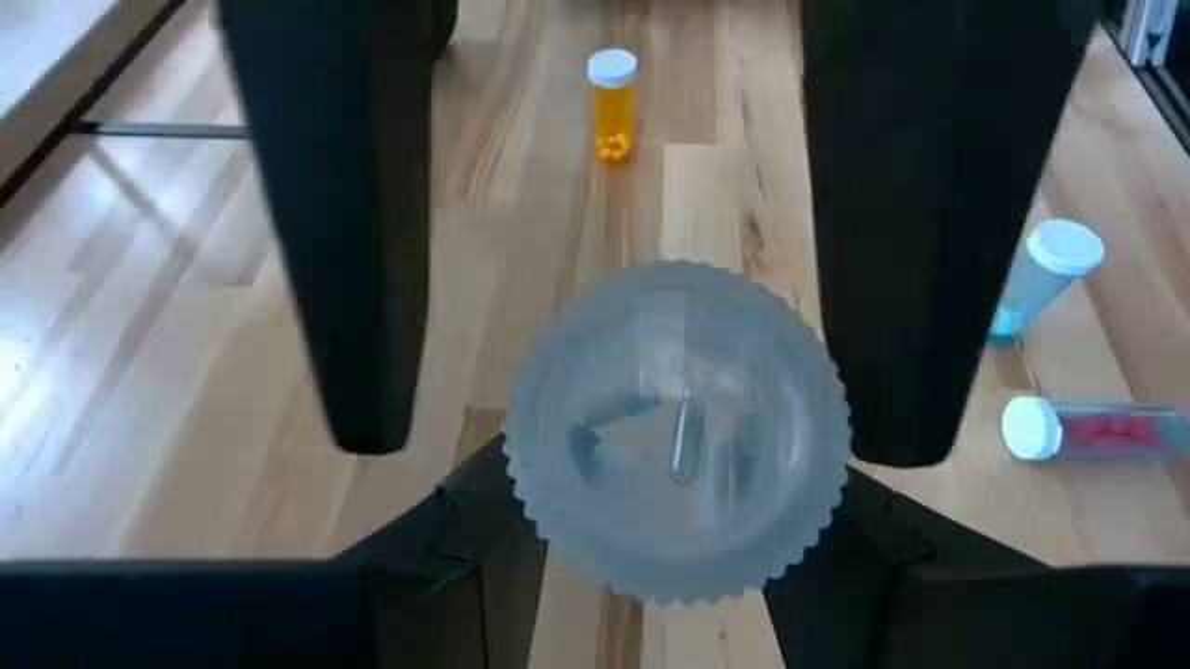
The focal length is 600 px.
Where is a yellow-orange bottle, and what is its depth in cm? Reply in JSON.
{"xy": [614, 62], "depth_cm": 33.5}
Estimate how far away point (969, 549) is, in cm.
6.2
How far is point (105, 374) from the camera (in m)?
0.306
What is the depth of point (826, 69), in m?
0.054
